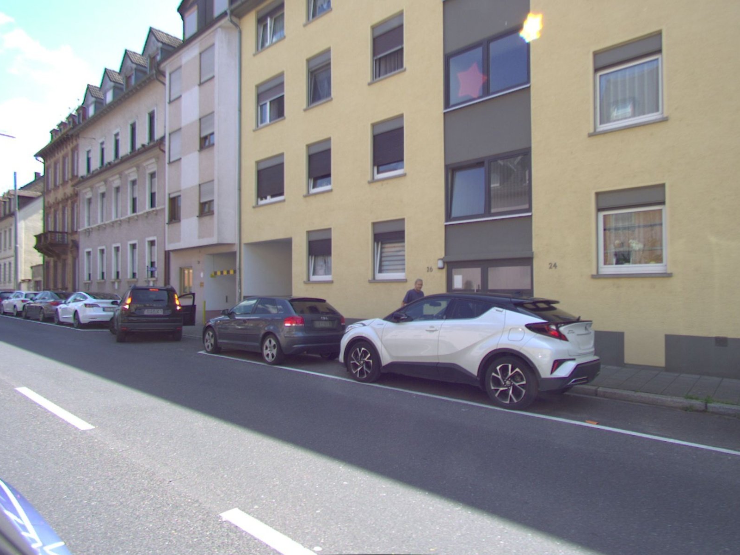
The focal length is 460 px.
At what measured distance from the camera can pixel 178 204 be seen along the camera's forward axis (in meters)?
20.5

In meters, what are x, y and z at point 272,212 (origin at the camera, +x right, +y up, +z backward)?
(-3.40, 2.23, -16.26)

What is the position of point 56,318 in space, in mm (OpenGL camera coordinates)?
(-13585, -1727, -20384)

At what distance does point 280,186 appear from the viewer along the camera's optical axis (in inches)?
636

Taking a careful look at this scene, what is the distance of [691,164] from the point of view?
26.0 ft

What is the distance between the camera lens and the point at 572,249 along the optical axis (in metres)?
9.28

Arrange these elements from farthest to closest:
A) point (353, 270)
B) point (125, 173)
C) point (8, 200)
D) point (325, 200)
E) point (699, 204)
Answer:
point (8, 200) > point (125, 173) > point (325, 200) > point (353, 270) > point (699, 204)

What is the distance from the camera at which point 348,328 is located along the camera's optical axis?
8.24m

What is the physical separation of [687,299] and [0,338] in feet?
59.9

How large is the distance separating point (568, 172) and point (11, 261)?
52490 mm

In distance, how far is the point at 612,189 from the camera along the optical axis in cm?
882

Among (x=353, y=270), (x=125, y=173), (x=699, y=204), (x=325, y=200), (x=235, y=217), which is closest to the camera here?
(x=699, y=204)

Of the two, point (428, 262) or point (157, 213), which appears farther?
point (157, 213)

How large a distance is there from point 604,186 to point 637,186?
0.57m

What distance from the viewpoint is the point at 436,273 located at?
11.5m

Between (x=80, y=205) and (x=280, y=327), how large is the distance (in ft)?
93.0

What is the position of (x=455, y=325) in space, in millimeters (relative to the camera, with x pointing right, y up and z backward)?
(1229, -667, -6579)

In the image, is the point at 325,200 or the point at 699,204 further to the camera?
the point at 325,200

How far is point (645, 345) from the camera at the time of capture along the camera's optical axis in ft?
27.7

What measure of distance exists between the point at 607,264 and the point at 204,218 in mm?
14908

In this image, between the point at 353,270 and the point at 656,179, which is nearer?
the point at 656,179

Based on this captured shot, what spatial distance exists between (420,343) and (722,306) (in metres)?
5.25

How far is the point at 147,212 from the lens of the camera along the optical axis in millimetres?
23246
